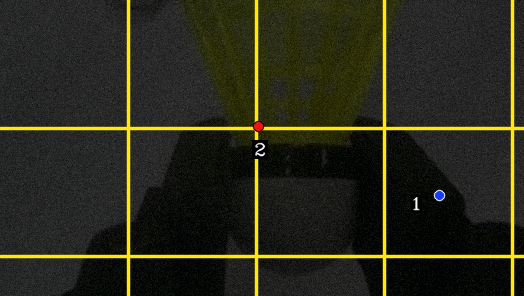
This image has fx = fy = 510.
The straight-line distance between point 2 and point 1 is 0.029 meters.
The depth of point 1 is 0.076 meters.
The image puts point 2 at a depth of 0.082 meters.
